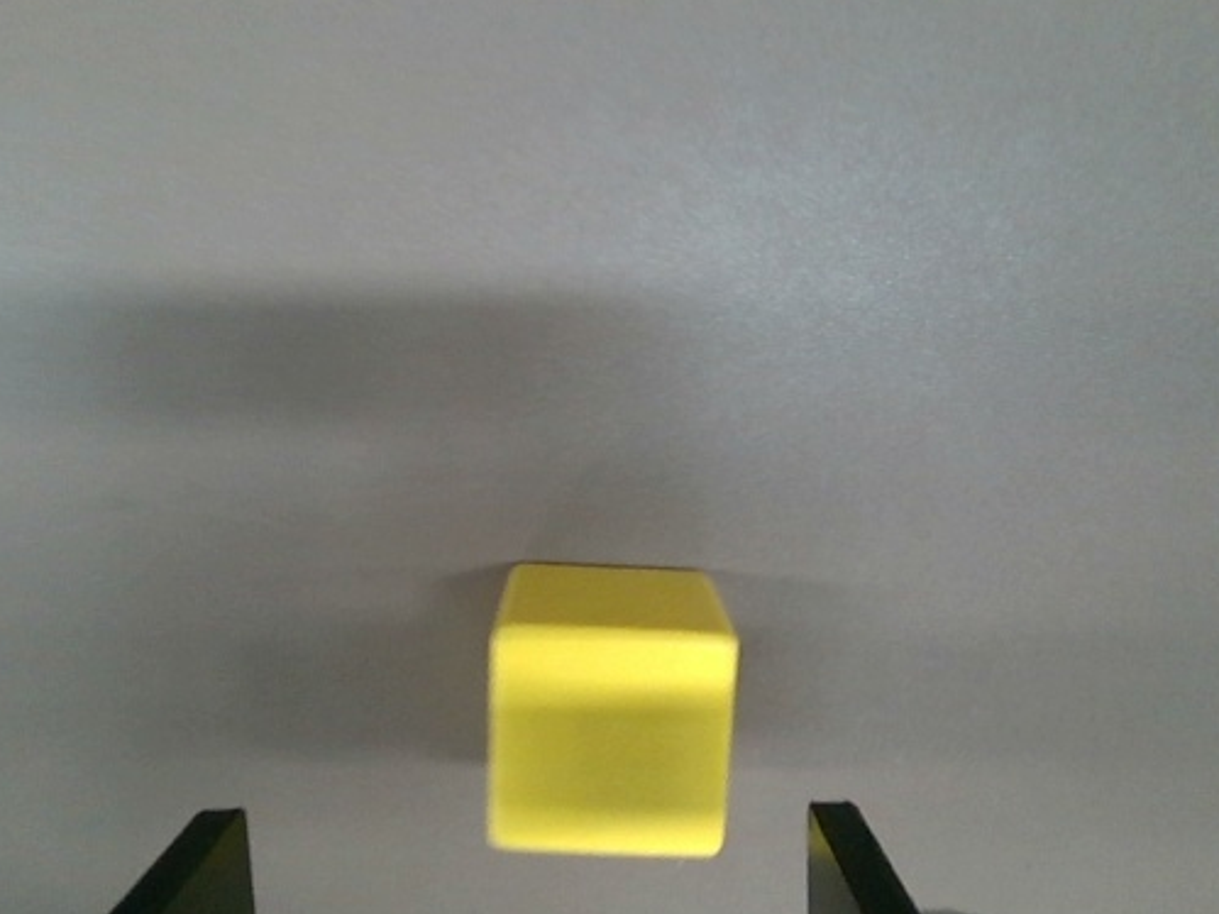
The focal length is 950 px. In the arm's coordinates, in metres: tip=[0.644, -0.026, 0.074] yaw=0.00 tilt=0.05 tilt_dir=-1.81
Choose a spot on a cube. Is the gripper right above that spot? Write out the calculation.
Cube: pixel (614, 709)
Where the gripper would land: (539, 746)
Error right in the image ≈ 0.015 m
Error up in the image ≈ 0.008 m
Image right, in the arm's axes = (cos(yaw), sin(yaw)) = (cos(0.00), sin(0.00)) = (1.000, 0.000)
Image up, in the arm's axes = (-sin(yaw), cos(yaw)) = (0.000, 1.000)
Move = error right * image right + error up * image up = 0.015 * (1.000, 0.000) + 0.008 * (0.000, 1.000) = (0.015, 0.008) m
Target = tip + move = (0.644, -0.026) + (0.015, 0.008) = (0.659, -0.018) m
Distance to move = sqrt(0.015^2 + 0.008^2) = 0.017 m
Lined up (within 0.02 m)? 0.017 < 0.02, so yes
